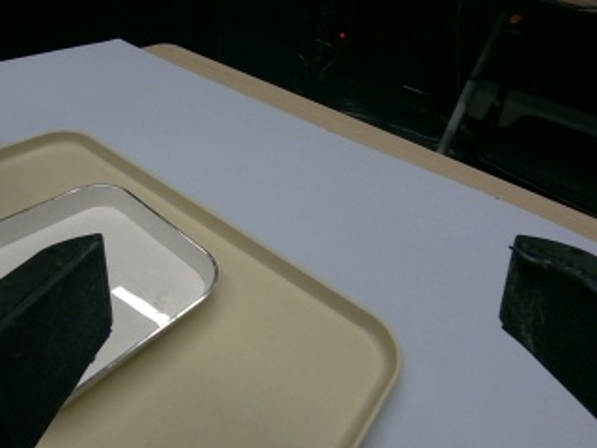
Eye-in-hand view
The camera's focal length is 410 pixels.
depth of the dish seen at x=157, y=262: 292 millimeters.
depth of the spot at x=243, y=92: 568 millimeters.
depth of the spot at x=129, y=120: 445 millimeters.
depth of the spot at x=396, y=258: 345 millimeters.
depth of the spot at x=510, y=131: 1159 millimeters.
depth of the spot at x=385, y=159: 467 millimeters.
